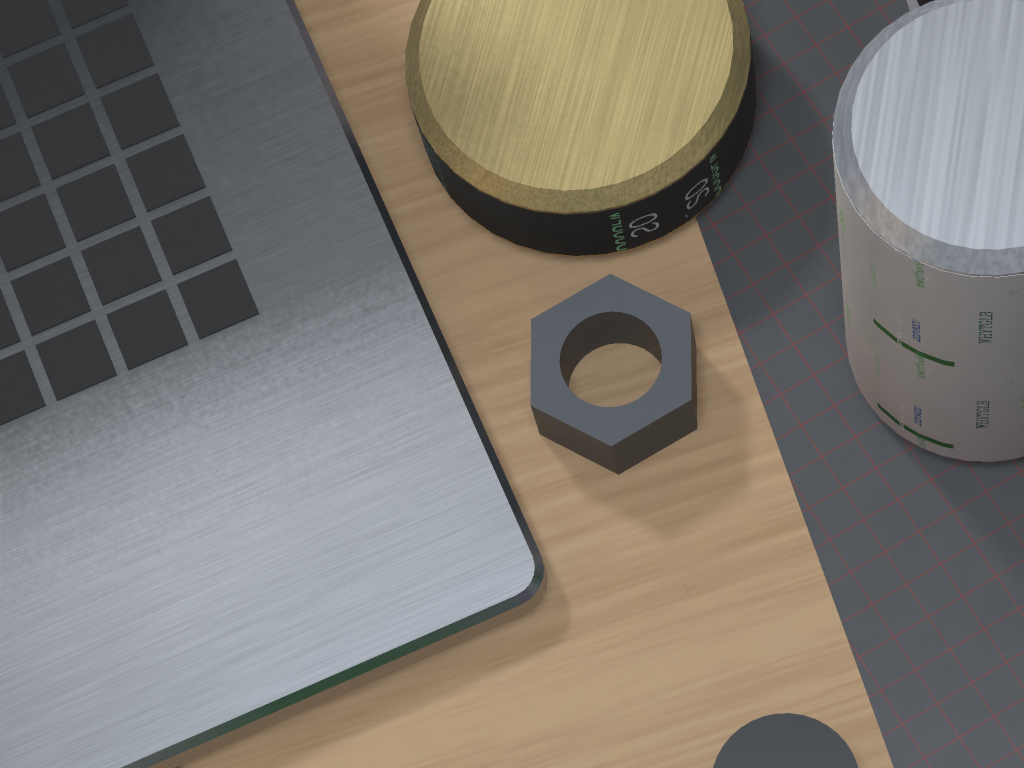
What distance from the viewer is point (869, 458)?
0.802m

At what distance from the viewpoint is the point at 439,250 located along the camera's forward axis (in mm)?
835

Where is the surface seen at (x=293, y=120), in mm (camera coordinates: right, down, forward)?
(-55, -66, 840)

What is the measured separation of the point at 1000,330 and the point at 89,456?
0.758ft

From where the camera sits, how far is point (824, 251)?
2.701 feet

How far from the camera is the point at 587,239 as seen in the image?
2.676ft

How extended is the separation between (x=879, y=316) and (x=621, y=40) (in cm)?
11.4

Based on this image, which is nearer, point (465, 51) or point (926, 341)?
point (926, 341)

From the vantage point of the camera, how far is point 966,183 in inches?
27.27

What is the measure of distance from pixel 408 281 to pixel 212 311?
0.161ft

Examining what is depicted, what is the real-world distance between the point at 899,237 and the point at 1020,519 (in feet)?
0.408

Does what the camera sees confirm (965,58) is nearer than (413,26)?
Yes

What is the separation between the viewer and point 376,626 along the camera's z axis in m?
0.789

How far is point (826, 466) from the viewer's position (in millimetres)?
803

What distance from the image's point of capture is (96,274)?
83.0 centimetres

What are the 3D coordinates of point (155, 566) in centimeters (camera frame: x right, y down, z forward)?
(-8.6, 4.4, 80.1)

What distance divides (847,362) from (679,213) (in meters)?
0.055

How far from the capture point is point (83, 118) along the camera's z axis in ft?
2.776

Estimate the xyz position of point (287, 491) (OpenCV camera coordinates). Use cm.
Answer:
(-5.4, 2.6, 80.4)

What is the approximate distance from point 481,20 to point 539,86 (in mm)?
24
